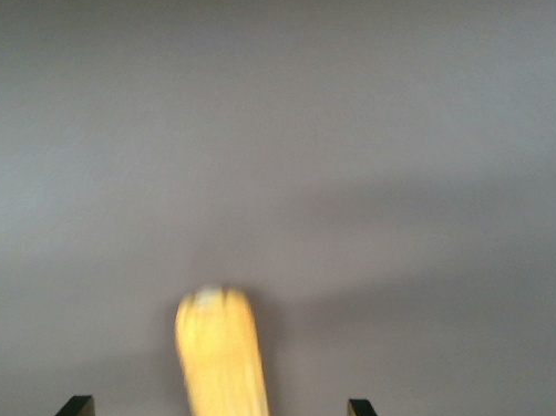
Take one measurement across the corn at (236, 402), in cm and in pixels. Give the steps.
Physical span ~ 5.1 cm
Edges: (191, 410), (267, 397)
Apparent span = sqrt((267 - 191)**2 + (410 - 397)**2) = 77 px
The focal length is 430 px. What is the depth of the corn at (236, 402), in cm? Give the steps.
Distance = focal length * physical span / apparent span = 430 * 5.1 / 77 = 28.5 cm
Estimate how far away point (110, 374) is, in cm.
31.2
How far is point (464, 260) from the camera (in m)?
0.29
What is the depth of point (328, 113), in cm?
27.9
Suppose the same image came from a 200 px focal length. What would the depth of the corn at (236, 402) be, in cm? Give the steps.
Distance = focal length * physical span / apparent span = 200 * 5.1 / 77 = 13.2 cm
